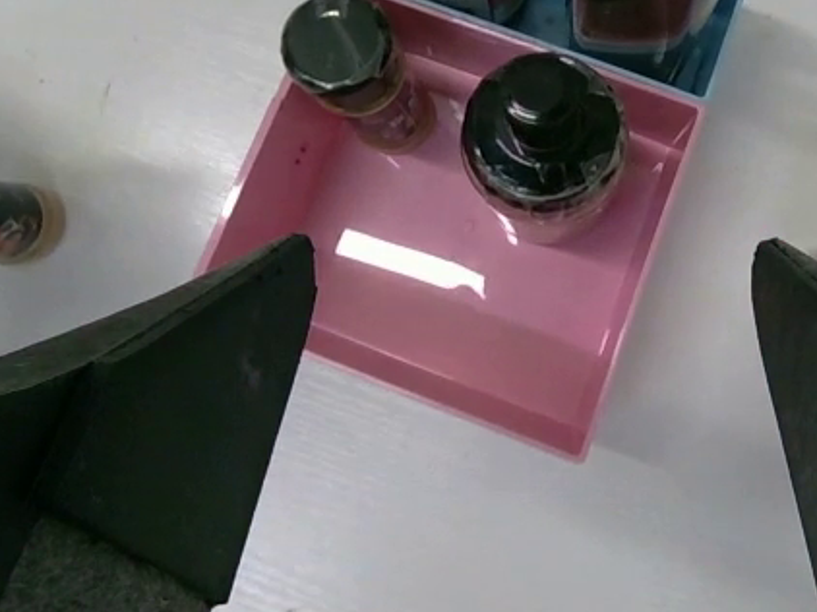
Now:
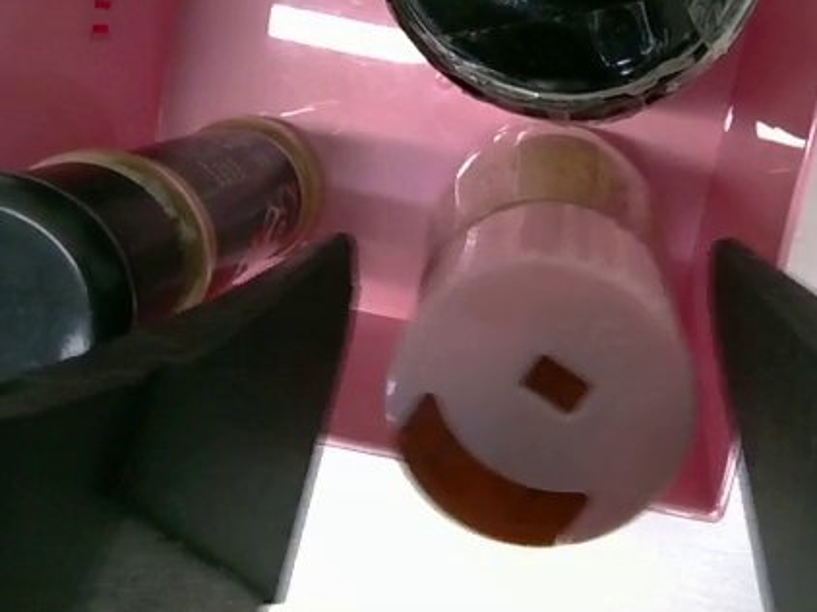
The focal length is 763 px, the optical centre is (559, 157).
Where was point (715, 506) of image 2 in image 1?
[580, 452]
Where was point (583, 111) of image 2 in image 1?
[537, 205]
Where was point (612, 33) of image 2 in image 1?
[552, 173]
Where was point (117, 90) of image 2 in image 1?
[292, 196]
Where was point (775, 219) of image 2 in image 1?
[632, 301]
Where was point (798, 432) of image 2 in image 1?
on the gripper
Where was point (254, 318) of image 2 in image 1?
on the gripper
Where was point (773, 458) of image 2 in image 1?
on the gripper
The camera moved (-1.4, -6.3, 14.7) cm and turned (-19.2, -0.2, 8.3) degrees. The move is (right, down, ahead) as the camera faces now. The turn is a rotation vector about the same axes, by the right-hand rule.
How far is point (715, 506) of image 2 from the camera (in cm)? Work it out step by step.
Match in image 1: (580, 452)
Lens distortion: small
Corrected for the turn = (580, 452) rotated by (19.2, 0.2, -8.3) degrees = (603, 178)
Shift in y = 178 - 506 = -328 px
Pixels from centre = 178 - 157 = 21 px
Depth = (focal length * move down - pixels from centre * move ahead) / shift = (763 * (-6.3) - 21 * 14.7) / (-328) = (-4806.9 - 308.7) / (-328) = -5115.6 / (-328) = 15.6 cm
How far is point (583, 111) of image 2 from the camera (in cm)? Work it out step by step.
Match in image 1: (537, 205)
Lens distortion: small
Corrected for the turn = (537, 205) rotated by (19.2, 0.2, -8.3) degrees = (527, -52)
Shift in y = -52 - 111 = -163 px
Pixels from centre = -52 - 157 = -209 px
Depth = (focal length * move down - pixels from centre * move ahead) / shift = (763 * (-6.3) - (-209) * 14.7) / (-163) = (-4806.9 - (-3072.3)) / (-163) = -1734.6 / (-163) = 10.6 cm
